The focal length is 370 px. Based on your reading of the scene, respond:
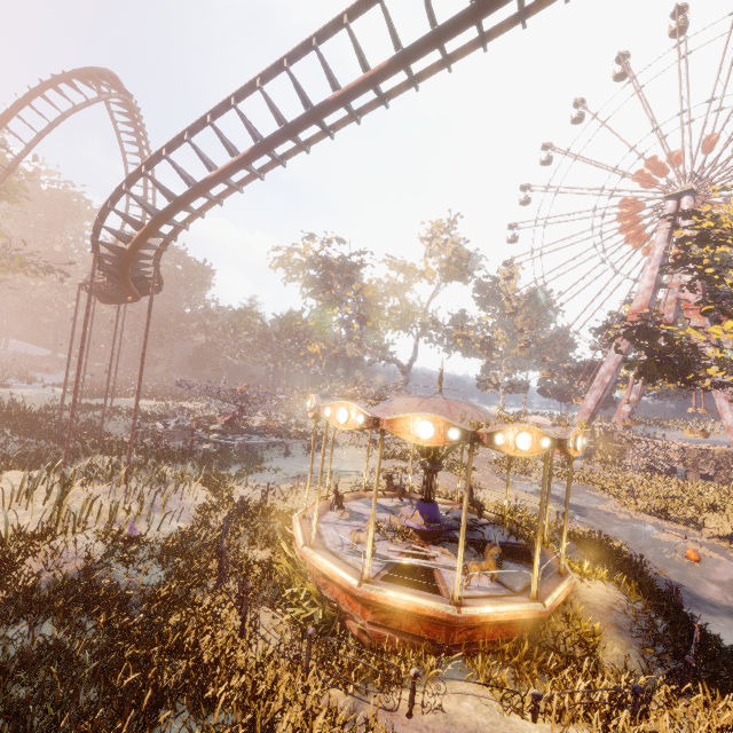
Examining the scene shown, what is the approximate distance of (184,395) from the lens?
46.9 meters

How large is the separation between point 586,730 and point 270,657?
5.67m

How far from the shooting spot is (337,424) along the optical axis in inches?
343

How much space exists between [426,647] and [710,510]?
74.4 feet

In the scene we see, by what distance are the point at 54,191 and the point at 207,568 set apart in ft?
287

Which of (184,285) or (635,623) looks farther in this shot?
(184,285)

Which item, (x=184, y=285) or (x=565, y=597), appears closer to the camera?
(x=565, y=597)

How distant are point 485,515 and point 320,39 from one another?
15276mm

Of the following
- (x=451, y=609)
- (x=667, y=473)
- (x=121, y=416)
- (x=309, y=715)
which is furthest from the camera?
(x=667, y=473)

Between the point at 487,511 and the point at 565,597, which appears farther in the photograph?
the point at 487,511

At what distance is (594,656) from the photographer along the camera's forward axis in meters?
7.46

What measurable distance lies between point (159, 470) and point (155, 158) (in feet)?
43.5

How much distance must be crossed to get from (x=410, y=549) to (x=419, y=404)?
4027mm

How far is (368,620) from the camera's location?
8047 mm

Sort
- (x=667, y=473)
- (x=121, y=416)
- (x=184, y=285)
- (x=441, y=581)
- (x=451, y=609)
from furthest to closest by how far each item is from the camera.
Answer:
(x=184, y=285) > (x=667, y=473) > (x=121, y=416) > (x=441, y=581) > (x=451, y=609)

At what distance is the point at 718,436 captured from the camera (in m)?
58.7

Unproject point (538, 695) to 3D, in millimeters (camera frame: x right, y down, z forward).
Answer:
(2794, 5338, 5941)

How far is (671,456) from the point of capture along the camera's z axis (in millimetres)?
32969

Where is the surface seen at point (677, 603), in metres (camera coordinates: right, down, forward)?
(8.61, 6.55, 10.15)

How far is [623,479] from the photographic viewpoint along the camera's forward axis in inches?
1176

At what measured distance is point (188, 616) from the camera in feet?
26.8

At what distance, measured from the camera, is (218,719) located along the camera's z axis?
5.39m

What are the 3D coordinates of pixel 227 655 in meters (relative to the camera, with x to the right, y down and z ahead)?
(-2.92, 6.06, 7.68)
